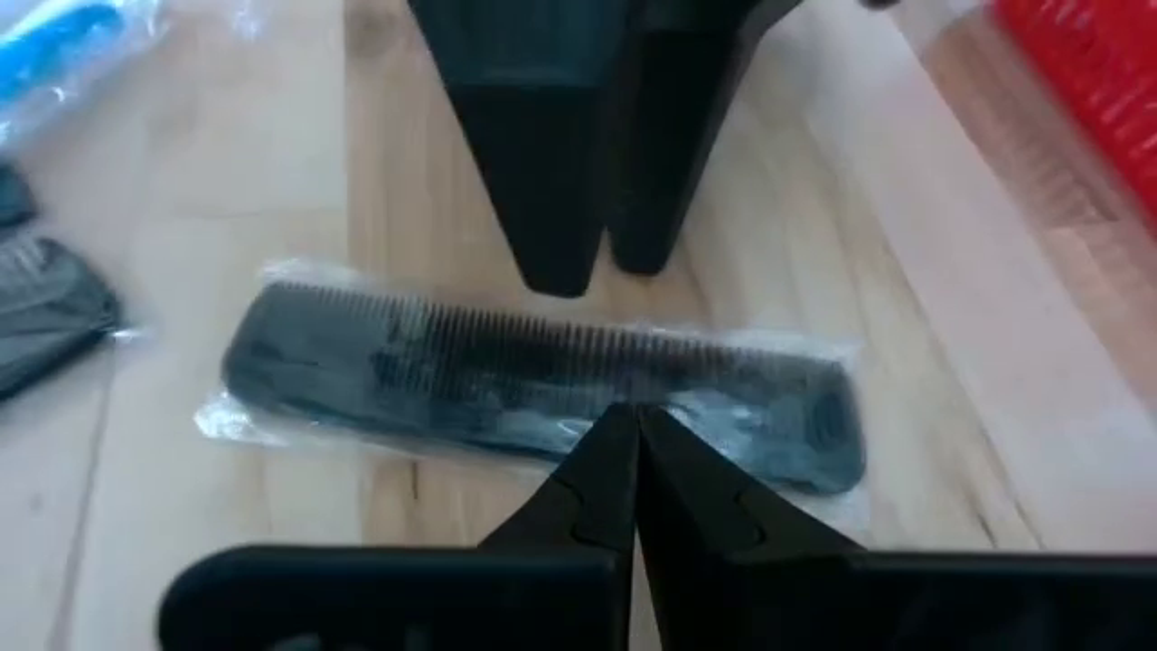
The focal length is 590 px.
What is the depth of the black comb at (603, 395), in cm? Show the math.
Physical span ≈ 12.5 cm
Opposite edges: (233, 343), (859, 432)
Span in the image = √((859 - 233)² + (432 - 343)²) = 632 px
Depth = focal length · physical span / span in the image = 590 · 12.5 / 632 = 11.7 cm
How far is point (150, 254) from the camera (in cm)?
11.9
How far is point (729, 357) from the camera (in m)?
0.124
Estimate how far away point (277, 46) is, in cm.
15.0
